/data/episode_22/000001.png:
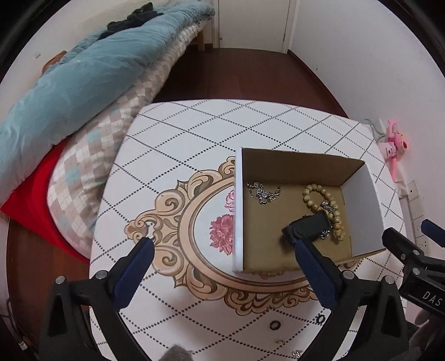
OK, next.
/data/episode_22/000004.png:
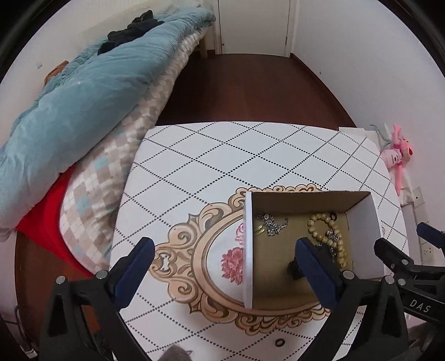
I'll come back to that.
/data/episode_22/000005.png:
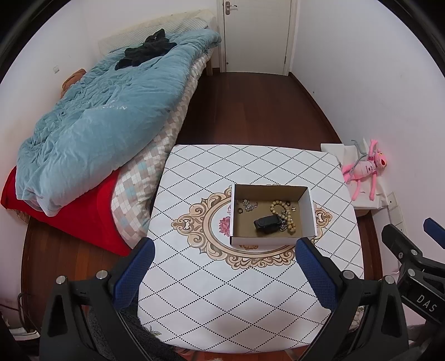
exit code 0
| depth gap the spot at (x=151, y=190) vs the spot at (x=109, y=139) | 4 inches |
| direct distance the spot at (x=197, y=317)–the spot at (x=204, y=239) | 7 inches |
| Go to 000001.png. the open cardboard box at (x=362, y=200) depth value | 7 inches |
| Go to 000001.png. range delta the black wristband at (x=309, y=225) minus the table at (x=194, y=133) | -5 inches |
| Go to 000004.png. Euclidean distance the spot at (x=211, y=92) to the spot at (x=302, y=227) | 48 inches |
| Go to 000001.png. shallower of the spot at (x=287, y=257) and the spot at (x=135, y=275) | The spot at (x=135, y=275) |
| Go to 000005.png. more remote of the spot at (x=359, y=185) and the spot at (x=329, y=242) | The spot at (x=359, y=185) |
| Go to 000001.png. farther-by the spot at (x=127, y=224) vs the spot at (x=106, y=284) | 6 inches |
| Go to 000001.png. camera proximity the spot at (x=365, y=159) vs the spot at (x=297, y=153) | The spot at (x=297, y=153) |
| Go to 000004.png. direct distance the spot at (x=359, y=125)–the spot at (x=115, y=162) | 50 inches |
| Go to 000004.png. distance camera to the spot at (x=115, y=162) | 12 inches |
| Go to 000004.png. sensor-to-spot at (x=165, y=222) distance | 9 inches |
